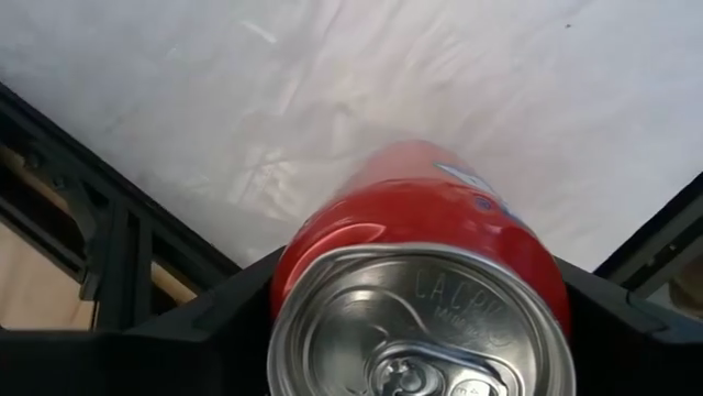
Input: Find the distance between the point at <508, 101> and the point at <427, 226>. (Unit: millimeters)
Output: That's roughly 129 mm.
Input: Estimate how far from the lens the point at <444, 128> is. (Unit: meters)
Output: It's roughly 0.18 m from the lens.
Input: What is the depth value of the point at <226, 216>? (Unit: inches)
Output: 9 in from the camera.
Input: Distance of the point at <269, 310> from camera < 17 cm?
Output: Yes.
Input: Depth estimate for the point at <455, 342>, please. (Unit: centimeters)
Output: It's roughly 7 cm from the lens.
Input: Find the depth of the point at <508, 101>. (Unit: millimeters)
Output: Estimated at 169 mm.
